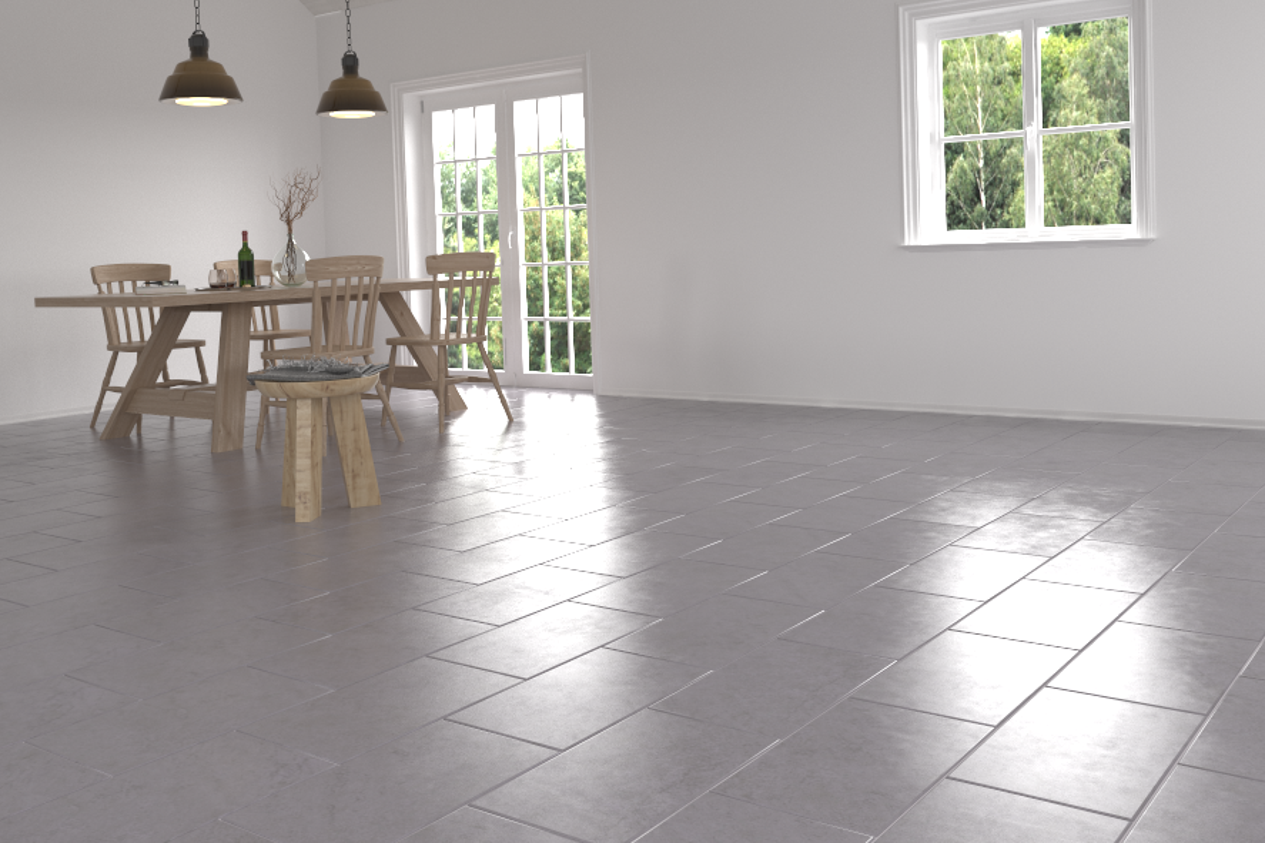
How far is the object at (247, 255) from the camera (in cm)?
659.2
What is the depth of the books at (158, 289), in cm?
622.3
